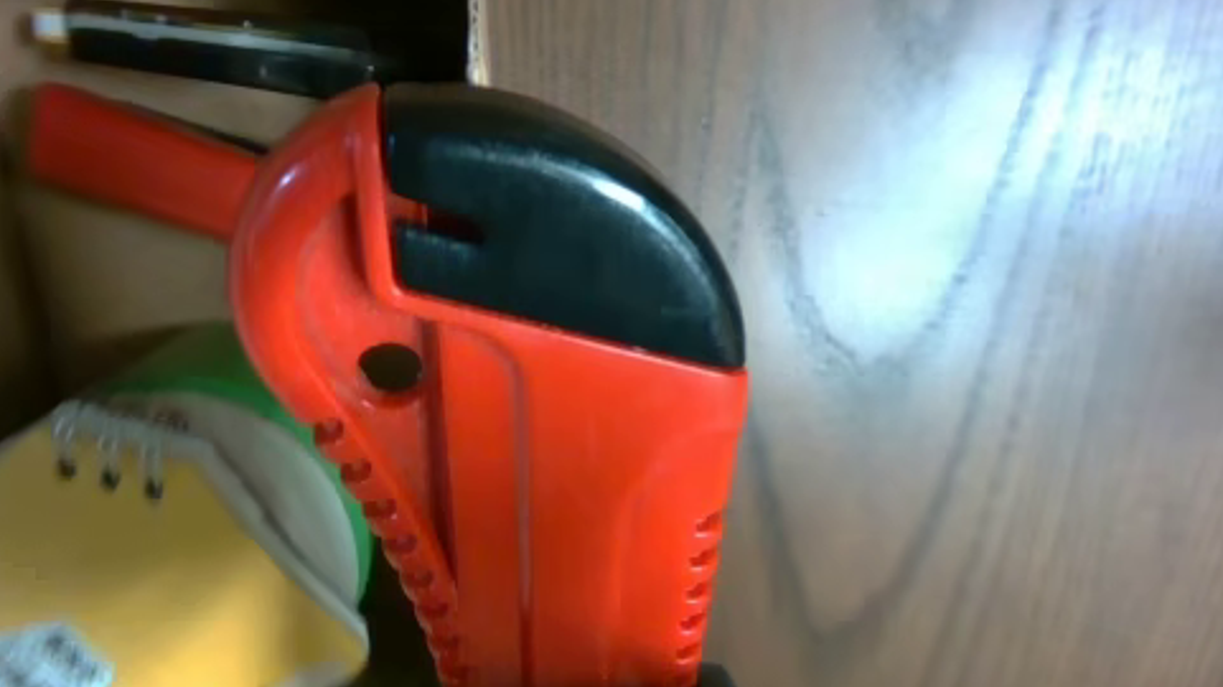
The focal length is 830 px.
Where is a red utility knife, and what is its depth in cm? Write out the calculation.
Location: (464, 240)
Edge pixels: (349, 486), (715, 256)
Apparent span = sqrt((715 - 349)**2 + (486 - 256)**2) = 432 px
True span ~ 3.3 cm
Distance from the camera = focal length * true span / apparent span = 830 * 3.3 / 432 = 6.3 cm
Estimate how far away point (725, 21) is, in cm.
21.6
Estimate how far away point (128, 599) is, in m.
0.164
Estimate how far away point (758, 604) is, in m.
0.280
